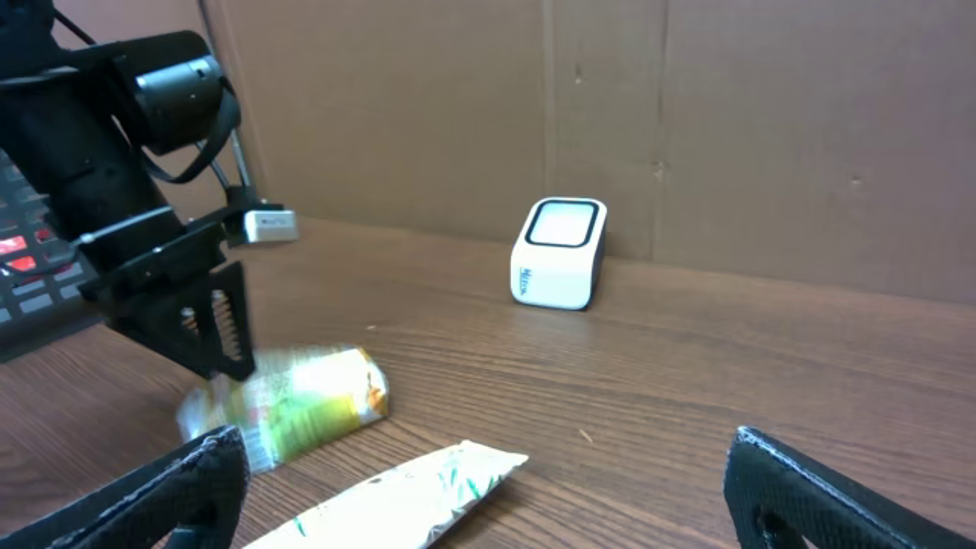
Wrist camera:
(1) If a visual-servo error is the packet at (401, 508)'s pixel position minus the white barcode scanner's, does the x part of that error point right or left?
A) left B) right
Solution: A
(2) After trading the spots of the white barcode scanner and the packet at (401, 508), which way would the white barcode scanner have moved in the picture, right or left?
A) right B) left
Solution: B
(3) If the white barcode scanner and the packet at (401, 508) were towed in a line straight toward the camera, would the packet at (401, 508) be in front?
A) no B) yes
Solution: B
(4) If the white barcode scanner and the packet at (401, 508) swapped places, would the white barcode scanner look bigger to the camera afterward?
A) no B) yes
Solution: B
